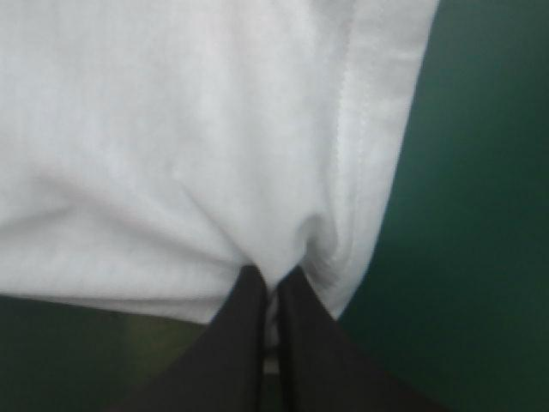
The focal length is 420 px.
Prompt: Estimate the camera's range to the cloth near 188,136.
Response: 11.4 centimetres

Prompt: Let me know the depth of the point at 155,130.
Response: 11.5 centimetres

Prompt: what's the real distance the cloth near 188,136 to the point at 147,51
Response: 2.4 centimetres

Prompt: Along the viewing direction, how far away is the point at 147,51?
Response: 11.0 centimetres

Prompt: What's the z-distance of the point at 267,48 from the camera?
Response: 10.6 centimetres

Prompt: What's the depth of the point at 272,302 in this frame?
Response: 11.4 centimetres

